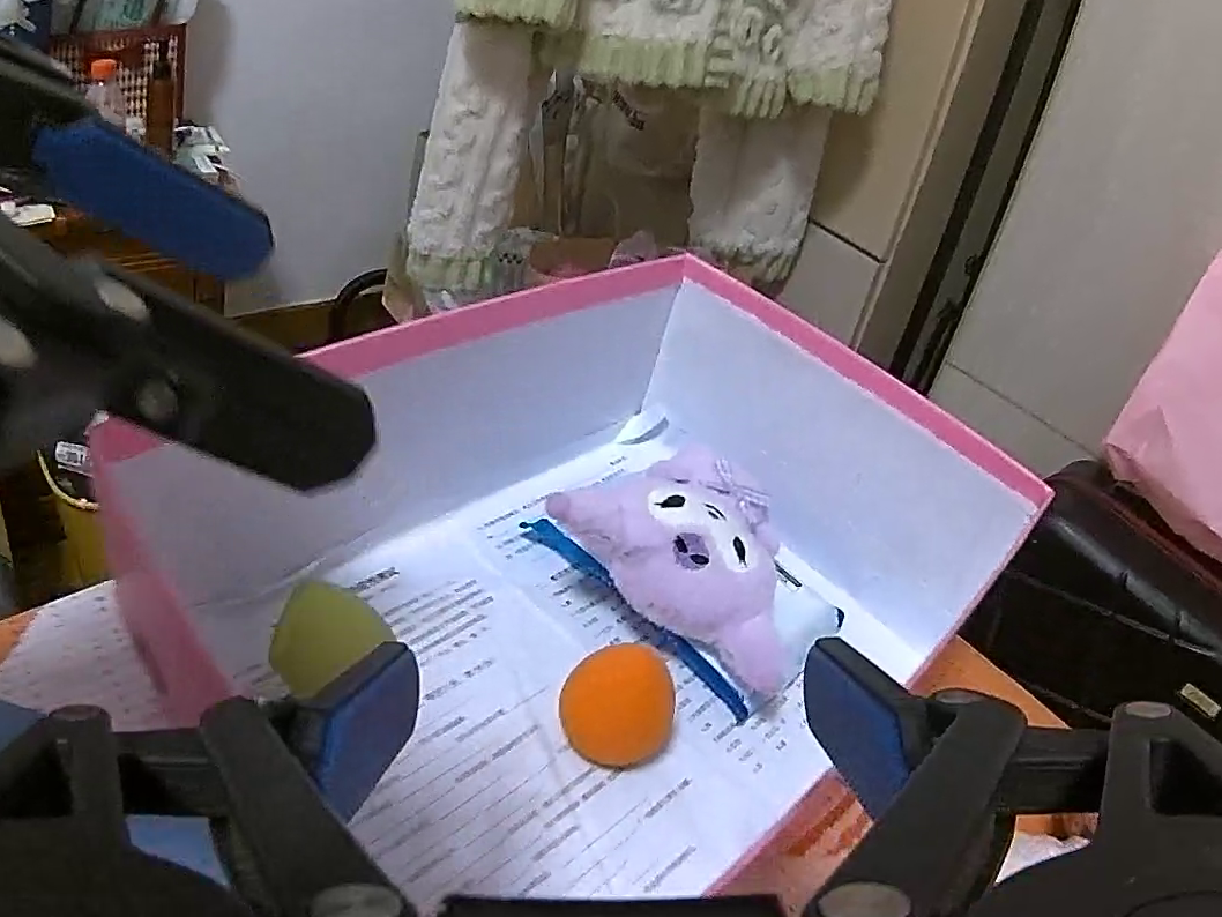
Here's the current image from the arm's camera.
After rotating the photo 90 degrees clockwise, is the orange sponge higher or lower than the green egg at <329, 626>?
lower
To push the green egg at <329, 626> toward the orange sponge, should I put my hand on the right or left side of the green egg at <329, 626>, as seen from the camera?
left
